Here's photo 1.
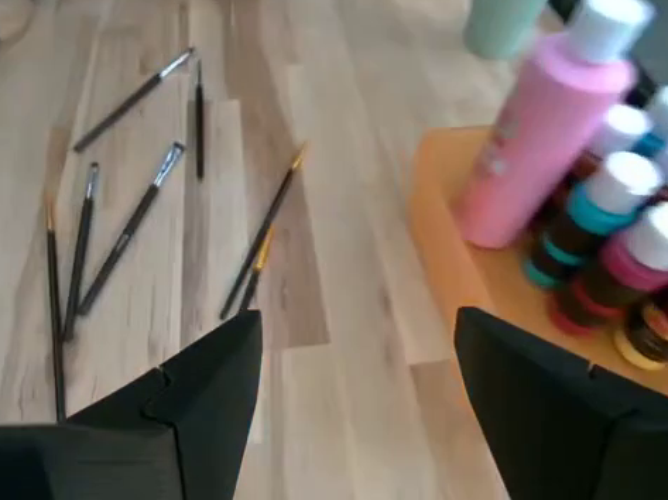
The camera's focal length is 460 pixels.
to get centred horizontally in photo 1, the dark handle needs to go right.
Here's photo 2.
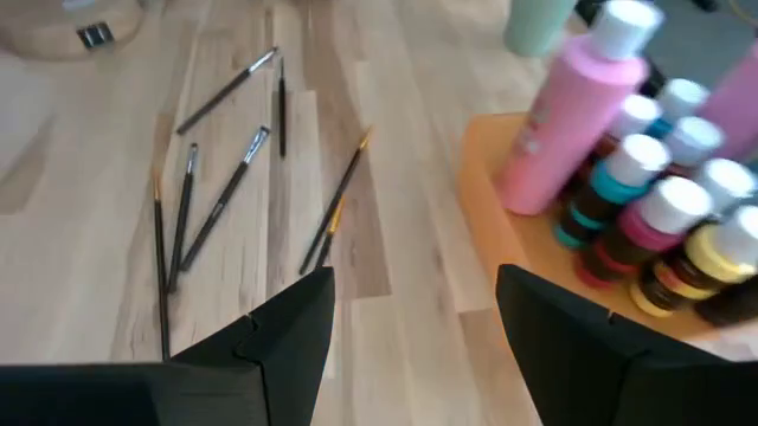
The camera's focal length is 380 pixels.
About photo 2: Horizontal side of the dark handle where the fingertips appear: right
